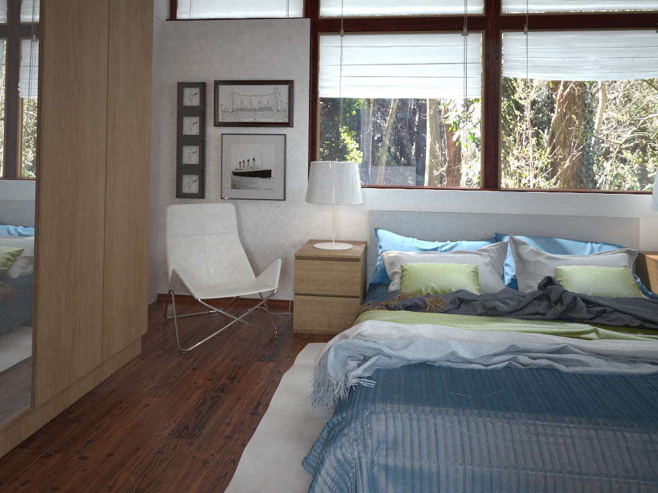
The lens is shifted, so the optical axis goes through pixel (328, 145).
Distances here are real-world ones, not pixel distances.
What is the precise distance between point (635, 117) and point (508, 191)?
3.51 ft

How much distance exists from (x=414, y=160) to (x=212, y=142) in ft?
5.14

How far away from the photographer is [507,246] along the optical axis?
12.6 ft

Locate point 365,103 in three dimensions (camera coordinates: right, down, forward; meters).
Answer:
(0.29, -0.32, 4.33)

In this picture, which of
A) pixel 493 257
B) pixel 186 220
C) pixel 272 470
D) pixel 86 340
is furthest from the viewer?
pixel 186 220

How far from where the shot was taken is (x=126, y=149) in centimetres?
265

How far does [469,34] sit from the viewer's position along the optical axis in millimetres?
4214

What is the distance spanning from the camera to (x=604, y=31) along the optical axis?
4.08 m

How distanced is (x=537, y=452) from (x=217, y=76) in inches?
132

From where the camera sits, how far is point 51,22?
208 centimetres

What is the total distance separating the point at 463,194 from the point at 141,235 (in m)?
2.31

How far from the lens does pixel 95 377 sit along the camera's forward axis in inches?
97.2

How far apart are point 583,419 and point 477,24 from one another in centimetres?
301

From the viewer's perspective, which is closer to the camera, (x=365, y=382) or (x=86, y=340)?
(x=365, y=382)

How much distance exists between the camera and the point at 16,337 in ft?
6.34

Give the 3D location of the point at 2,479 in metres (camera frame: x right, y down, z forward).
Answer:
(-1.14, 1.17, 1.97)

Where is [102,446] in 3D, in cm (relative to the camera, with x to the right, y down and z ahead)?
(-89, 118, 220)

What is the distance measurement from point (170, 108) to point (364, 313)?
2409 millimetres

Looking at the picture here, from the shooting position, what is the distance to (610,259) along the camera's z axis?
342cm

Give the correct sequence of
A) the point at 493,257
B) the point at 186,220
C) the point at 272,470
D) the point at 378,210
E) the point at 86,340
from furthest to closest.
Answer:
the point at 378,210, the point at 186,220, the point at 493,257, the point at 86,340, the point at 272,470

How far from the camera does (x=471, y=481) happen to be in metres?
1.71

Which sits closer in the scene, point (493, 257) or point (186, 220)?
point (493, 257)

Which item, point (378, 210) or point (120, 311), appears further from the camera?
point (378, 210)
